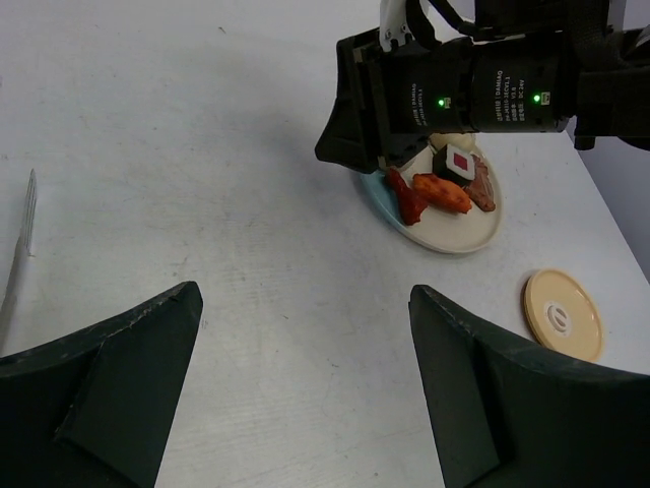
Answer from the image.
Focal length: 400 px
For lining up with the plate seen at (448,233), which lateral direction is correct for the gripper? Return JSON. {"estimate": "right"}
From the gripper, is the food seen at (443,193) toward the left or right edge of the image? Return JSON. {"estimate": "right"}
